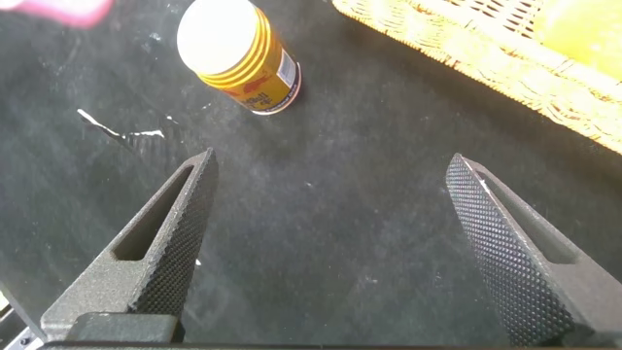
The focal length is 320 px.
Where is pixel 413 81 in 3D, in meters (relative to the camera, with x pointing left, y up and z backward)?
(-0.085, 0.079, -0.255)

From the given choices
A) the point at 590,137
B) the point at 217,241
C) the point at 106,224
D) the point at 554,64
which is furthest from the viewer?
the point at 106,224

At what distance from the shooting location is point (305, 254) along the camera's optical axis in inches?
10.64

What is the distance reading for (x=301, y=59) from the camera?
28.6 centimetres

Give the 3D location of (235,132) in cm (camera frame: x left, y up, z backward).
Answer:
(6.9, 4.3, -29.9)

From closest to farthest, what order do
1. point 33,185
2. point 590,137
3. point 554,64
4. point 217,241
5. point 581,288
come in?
point 581,288 < point 554,64 < point 590,137 < point 217,241 < point 33,185

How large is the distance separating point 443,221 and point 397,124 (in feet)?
0.275

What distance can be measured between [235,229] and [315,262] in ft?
0.263

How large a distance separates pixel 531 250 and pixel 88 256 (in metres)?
0.398

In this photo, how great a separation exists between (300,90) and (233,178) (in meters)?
0.102

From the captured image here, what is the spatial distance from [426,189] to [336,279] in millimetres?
103

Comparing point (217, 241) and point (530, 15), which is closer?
point (530, 15)

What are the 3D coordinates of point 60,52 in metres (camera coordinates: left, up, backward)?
(0.302, 0.154, -0.380)

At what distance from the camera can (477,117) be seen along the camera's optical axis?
0.239 meters

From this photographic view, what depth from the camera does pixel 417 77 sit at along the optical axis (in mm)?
254

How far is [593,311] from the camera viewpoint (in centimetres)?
6.5

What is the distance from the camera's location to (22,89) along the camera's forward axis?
392 millimetres

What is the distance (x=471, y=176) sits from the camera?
107mm

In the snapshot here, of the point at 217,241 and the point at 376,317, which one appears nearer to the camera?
the point at 376,317

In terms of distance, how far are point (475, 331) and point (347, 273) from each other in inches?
3.97

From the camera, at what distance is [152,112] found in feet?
1.085

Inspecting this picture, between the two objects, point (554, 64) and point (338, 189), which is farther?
point (338, 189)

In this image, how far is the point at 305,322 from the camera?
26.6 centimetres
